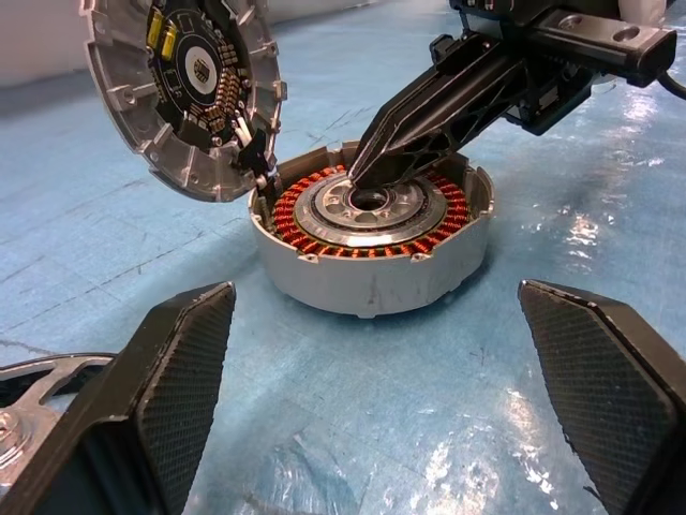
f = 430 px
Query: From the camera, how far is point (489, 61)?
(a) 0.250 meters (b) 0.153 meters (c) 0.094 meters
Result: (b)
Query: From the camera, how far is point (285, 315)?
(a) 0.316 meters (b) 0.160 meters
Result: (b)
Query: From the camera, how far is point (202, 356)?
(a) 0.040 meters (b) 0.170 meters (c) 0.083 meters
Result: (c)
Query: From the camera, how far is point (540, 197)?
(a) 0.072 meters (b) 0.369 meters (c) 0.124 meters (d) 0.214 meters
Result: (d)
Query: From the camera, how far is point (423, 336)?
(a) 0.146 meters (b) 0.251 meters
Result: (a)
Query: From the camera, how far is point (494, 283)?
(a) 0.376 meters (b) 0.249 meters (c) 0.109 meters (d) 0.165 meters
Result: (d)
